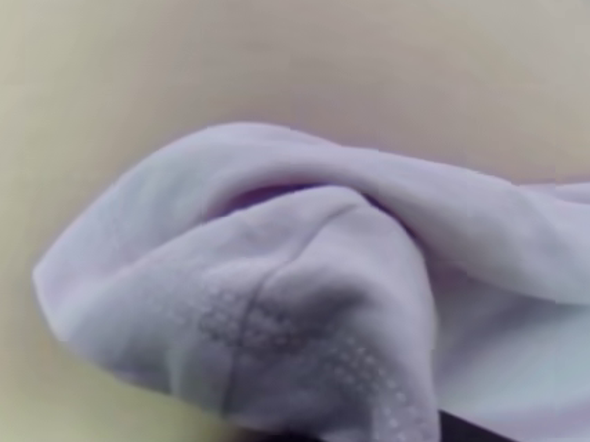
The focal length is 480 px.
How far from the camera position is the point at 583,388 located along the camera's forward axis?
154mm

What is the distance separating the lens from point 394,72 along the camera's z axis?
0.598 feet

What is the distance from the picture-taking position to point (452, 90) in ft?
0.627

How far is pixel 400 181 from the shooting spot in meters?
0.140

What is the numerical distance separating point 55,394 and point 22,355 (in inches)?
0.53

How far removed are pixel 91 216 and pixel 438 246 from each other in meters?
0.104

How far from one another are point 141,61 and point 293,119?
5.6cm

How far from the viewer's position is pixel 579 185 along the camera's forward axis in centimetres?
20.0

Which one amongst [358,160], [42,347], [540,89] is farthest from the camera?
[540,89]

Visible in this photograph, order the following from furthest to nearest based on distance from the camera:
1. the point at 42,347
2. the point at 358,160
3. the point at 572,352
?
the point at 572,352 > the point at 358,160 > the point at 42,347

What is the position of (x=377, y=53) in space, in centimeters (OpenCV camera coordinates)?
(3.1, -6.9, 18.4)

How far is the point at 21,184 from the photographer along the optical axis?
0.401 feet

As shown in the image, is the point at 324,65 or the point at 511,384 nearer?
the point at 511,384

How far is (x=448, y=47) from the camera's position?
0.201 meters

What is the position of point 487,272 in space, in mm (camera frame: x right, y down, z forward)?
(64, 17, 151)

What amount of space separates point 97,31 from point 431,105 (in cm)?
13.0

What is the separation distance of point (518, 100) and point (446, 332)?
5.04 inches

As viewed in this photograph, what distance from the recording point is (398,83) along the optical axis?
181 mm

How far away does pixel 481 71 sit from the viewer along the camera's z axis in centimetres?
20.3

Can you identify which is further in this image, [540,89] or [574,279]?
[540,89]

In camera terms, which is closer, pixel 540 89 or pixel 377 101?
pixel 377 101

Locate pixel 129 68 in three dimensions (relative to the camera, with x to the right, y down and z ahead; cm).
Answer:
(-5.6, -5.1, 14.6)

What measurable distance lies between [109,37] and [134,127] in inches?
1.53
